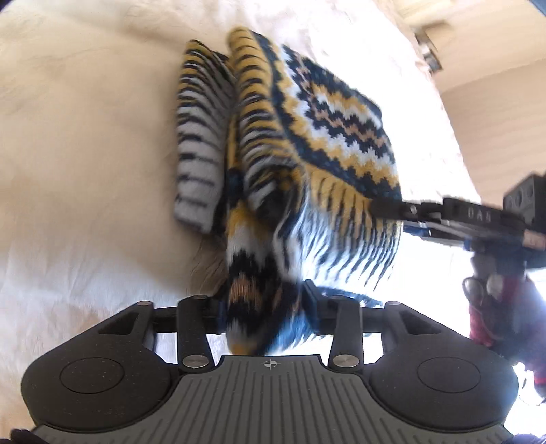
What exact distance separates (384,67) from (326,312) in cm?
60.3

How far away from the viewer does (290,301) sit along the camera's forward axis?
11.3cm

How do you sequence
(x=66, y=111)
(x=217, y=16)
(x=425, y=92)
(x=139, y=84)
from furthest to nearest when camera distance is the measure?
(x=425, y=92) → (x=217, y=16) → (x=139, y=84) → (x=66, y=111)

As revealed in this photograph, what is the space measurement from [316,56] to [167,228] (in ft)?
0.985

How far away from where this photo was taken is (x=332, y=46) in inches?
12.64

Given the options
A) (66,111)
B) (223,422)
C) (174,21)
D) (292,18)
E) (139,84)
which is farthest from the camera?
(292,18)

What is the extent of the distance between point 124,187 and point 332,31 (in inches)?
16.95

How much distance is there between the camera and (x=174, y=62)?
148mm

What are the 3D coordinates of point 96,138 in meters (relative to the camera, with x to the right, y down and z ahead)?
(-0.095, -0.049, 0.110)

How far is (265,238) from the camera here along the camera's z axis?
0.118 m

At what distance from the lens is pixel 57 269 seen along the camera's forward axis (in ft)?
0.321

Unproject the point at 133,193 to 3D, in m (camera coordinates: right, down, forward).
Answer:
(-0.074, -0.019, 0.123)

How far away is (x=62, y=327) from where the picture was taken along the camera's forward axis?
0.100 metres

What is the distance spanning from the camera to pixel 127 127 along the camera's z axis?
0.404 feet

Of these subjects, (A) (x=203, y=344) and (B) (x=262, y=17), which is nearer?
(A) (x=203, y=344)

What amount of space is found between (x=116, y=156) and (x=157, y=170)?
0.027 meters

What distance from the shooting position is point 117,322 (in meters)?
0.076

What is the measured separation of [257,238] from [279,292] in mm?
27

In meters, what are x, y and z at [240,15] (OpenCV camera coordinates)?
(-0.033, -0.233, 0.205)

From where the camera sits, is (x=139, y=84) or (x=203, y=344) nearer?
(x=203, y=344)

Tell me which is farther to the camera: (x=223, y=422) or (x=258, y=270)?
(x=258, y=270)

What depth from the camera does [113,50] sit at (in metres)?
0.118

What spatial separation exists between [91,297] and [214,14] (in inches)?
10.35
